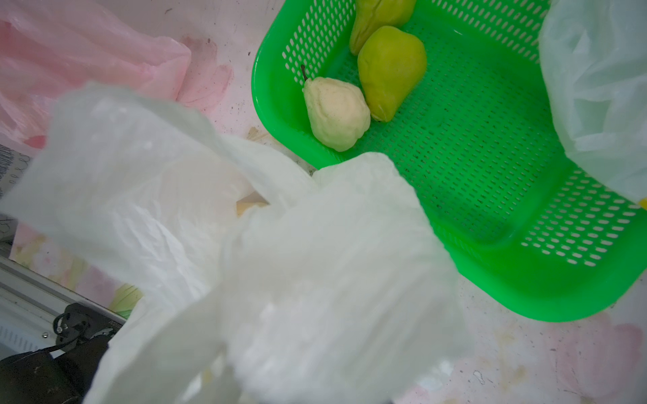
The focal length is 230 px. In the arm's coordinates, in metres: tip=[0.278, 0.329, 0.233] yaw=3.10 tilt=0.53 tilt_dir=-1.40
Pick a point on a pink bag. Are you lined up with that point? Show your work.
Pink bag: pixel (66, 44)
Spot straight below the gripper: (341, 247)
Error right in the image ≈ -0.256 m
Error up in the image ≈ 0.191 m
Image right, in the arm's axes = (cos(yaw), sin(yaw)) = (cos(3.10), sin(3.10)) = (-0.999, 0.042)
Image up, in the arm's axes = (-sin(yaw), cos(yaw)) = (-0.042, -0.999)
Move = error right × image right + error up × image up = -0.256 × (-0.999, 0.042) + 0.191 × (-0.042, -0.999) = (0.248, -0.202) m
Goal = tip + move = (0.278, 0.329) + (0.248, -0.202) = (0.526, 0.127) m
Distance to move = √(0.248² + (-0.202)²) = 0.320 m
Lined up (within 0.02 m)? 0.320 ≥ 0.02, so no
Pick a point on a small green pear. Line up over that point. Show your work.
Small green pear: pixel (392, 59)
Spot straight below the gripper: (341, 247)
Error right in the image ≈ 0.054 m
Error up in the image ≈ 0.190 m
Image right, in the arm's axes = (cos(yaw), sin(yaw)) = (cos(3.10), sin(3.10)) = (-0.999, 0.042)
Image up, in the arm's axes = (-sin(yaw), cos(yaw)) = (-0.042, -0.999)
Move = error right × image right + error up × image up = 0.054 × (-0.999, 0.042) + 0.190 × (-0.042, -0.999) = (-0.062, -0.188) m
Goal = tip + move = (0.278, 0.329) + (-0.062, -0.188) = (0.216, 0.141) m
Distance to move = √((-0.062)² + (-0.188)²) = 0.198 m
Lined up already (within 0.02 m)? 0.198 ≥ 0.02, so no
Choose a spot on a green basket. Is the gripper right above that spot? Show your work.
Green basket: pixel (540, 234)
Spot straight below the gripper: (341, 247)
Error right in the image ≈ 0.222 m
Error up in the image ≈ 0.023 m
Image right, in the arm's axes = (cos(yaw), sin(yaw)) = (cos(3.10), sin(3.10)) = (-0.999, 0.042)
Image up, in the arm's axes = (-sin(yaw), cos(yaw)) = (-0.042, -0.999)
Move = error right × image right + error up × image up = 0.222 × (-0.999, 0.042) + 0.023 × (-0.042, -0.999) = (-0.223, -0.014) m
Goal = tip + move = (0.278, 0.329) + (-0.223, -0.014) = (0.055, 0.315) m
Distance to move = √((-0.223)² + (-0.014)²) = 0.223 m
Lined up (within 0.02 m)? 0.223 ≥ 0.02, so no
